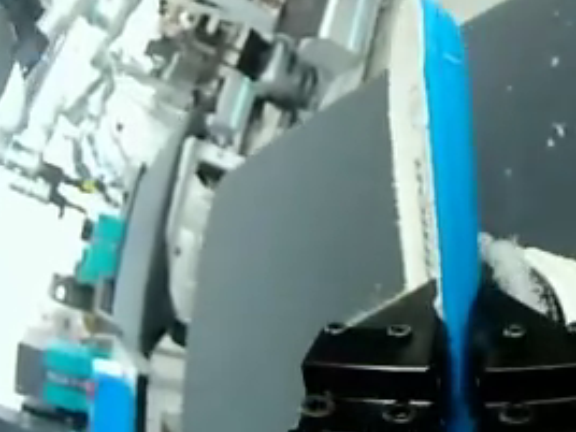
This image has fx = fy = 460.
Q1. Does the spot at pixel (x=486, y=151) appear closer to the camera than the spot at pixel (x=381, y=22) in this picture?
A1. Yes

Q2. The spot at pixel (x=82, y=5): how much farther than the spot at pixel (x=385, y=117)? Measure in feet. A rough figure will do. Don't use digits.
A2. Three feet

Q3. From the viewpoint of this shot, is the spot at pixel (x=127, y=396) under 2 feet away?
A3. No

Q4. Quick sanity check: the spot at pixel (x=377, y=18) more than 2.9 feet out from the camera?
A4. Yes

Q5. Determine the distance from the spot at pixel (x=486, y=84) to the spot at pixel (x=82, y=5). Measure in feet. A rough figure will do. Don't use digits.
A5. Five feet

